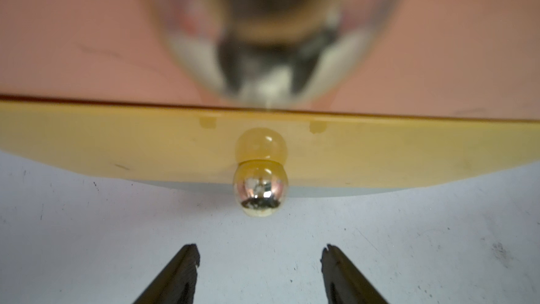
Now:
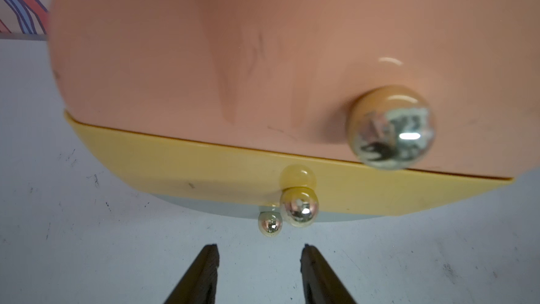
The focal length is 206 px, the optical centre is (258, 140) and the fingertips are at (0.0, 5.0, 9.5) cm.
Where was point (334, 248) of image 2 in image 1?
[345, 225]
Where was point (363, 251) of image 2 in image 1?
[382, 228]
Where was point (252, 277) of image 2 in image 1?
[246, 257]
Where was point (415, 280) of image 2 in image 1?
[450, 262]
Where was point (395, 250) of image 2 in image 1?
[426, 227]
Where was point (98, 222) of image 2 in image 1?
[87, 202]
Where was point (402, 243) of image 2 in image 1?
[436, 219]
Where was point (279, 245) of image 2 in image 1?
[277, 222]
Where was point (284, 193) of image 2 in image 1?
[238, 169]
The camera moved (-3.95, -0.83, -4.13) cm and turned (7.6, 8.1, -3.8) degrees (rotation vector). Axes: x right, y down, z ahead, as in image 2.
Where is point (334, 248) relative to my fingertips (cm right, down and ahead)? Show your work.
Same point in image 1: (345, 225)
Lens distortion: small
Without the rotation = (345, 225) rotated by (-7.6, -8.1, 3.8) degrees = (310, 259)
Parallax in x = 310 - 334 = -24 px
Pixels from centre = 310 - 258 = 52 px
Depth = (focal length × move right - pixels from centre × move ahead) / parallax = (206 × (-3.95) - 52 × (-4.13)) / (-24) = (-813.7 - (-214.76)) / (-24) = -598.94 / (-24) = 25.0 cm
Right of the camera ≈ 9.2 cm
Down from the camera ≈ 12.2 cm
Offset = (right, down, depth) - fingertips = (9.2, 12.2, 25.0) - (0.0, 5.0, 9.5) = (9.2, 7.2, 15.5) cm
Between the fingers? no
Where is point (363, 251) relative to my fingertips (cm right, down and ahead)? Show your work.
Same point in image 1: (382, 228)
Lens distortion: small
Without the rotation = (382, 228) rotated by (-7.6, -8.1, 3.8) degrees = (345, 262)
Parallax in x = 345 - 363 = -18 px
Pixels from centre = 345 - 258 = 87 px
Depth = (focal length × move right - pixels from centre × move ahead) / parallax = (206 × (-3.95) - 87 × (-4.13)) / (-18) = (-813.7 - (-359.31)) / (-18) = -454.39 / (-18) = 25.2 cm
Right of the camera ≈ 12.8 cm
Down from the camera ≈ 12.7 cm
Offset = (right, down, depth) - fingertips = (12.8, 12.7, 25.2) - (0.0, 5.0, 9.5) = (12.8, 7.7, 15.7) cm
Between the fingers? no
